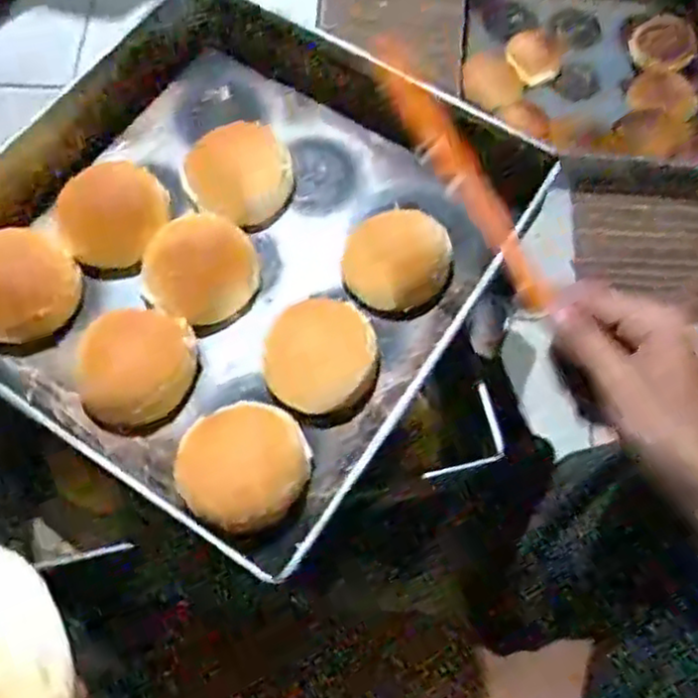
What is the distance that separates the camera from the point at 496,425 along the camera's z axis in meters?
0.58

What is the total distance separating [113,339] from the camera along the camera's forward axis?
0.57 meters

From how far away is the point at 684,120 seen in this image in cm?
113.0

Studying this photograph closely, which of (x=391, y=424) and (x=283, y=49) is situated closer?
(x=391, y=424)

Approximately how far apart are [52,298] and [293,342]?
0.694 ft

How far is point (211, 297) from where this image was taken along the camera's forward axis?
619 millimetres

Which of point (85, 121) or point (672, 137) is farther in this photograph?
point (672, 137)

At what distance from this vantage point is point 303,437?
0.58 metres

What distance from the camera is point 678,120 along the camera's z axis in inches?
44.91

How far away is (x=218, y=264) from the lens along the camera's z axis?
615 mm

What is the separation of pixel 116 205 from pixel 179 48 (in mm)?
178

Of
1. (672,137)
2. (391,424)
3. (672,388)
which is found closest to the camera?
(672,388)

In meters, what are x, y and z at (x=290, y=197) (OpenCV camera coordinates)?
(-0.055, -0.141, 0.678)

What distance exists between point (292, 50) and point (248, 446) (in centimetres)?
41.2

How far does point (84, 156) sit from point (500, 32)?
2.621 feet

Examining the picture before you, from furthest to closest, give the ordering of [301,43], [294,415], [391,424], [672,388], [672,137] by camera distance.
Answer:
[672,137] → [301,43] → [294,415] → [391,424] → [672,388]

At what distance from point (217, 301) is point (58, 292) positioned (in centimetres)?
13.9

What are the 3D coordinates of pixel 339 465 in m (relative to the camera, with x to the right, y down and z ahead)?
(-0.007, 0.092, 0.575)

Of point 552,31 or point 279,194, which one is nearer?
point 279,194

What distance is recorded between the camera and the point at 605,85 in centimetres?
126.2

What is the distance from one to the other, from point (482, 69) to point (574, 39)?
8.28 inches

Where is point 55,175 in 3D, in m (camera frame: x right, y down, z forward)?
(-0.270, -0.159, 0.673)

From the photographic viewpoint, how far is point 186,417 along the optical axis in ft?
1.98
